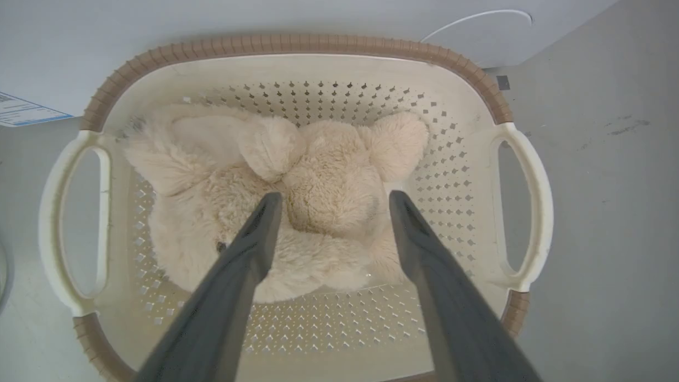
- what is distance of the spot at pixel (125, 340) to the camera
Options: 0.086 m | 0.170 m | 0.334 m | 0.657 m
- 0.170 m
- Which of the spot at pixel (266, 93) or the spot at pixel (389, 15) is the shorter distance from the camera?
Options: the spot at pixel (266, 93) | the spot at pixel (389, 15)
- the spot at pixel (389, 15)
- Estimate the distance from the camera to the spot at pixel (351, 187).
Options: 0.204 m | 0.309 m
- 0.204 m
